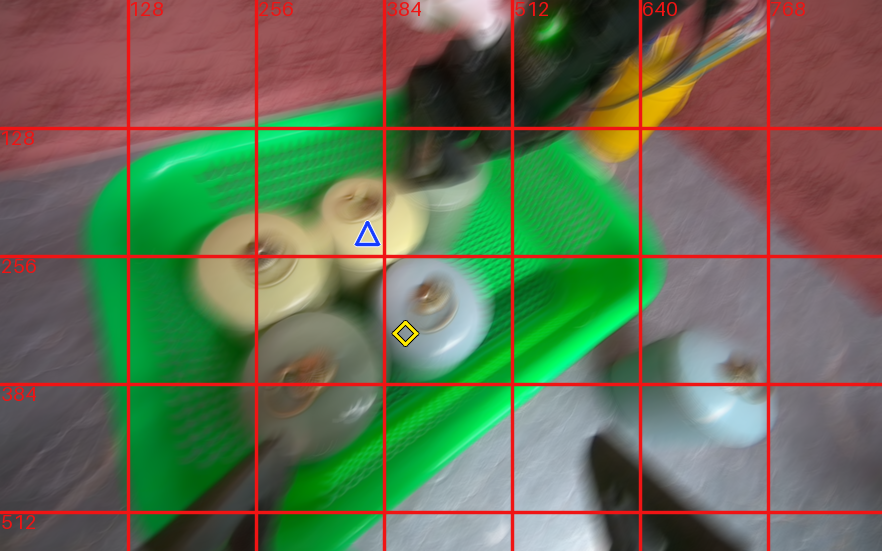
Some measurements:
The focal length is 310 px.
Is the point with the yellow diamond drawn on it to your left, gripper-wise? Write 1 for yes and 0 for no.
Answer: 1
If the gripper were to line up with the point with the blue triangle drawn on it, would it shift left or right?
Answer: Left
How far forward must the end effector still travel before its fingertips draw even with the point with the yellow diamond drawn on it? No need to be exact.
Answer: Roughly 10cm
